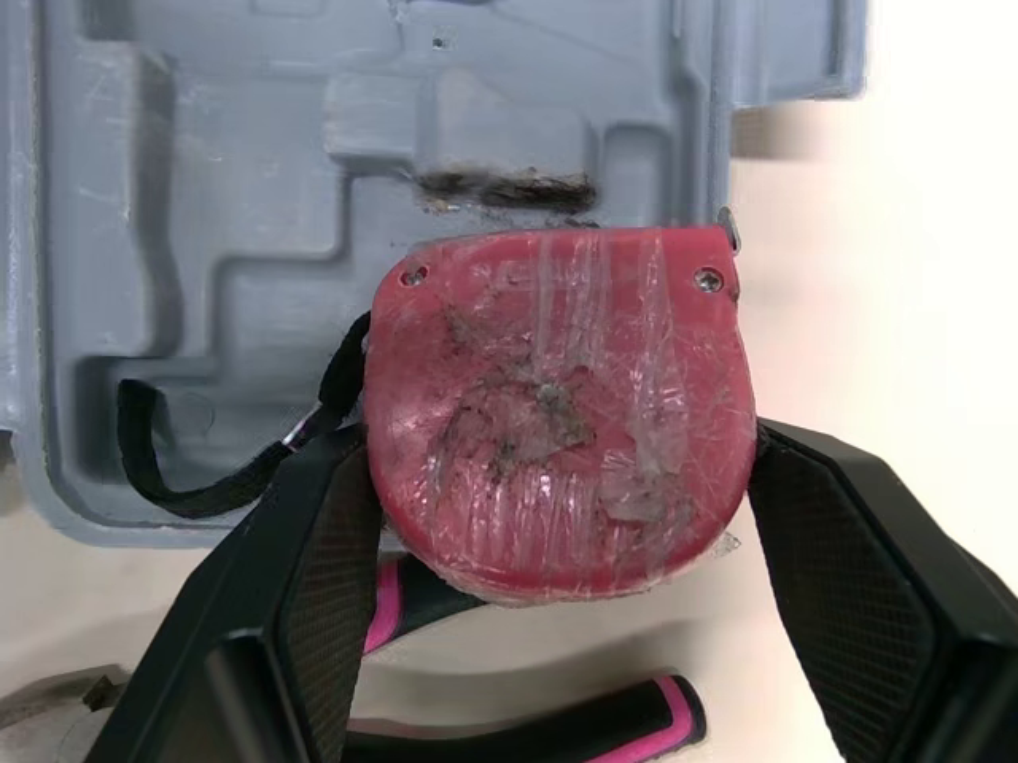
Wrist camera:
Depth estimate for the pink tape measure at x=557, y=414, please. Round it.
approximately 9 cm

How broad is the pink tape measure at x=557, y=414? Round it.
approximately 5 cm

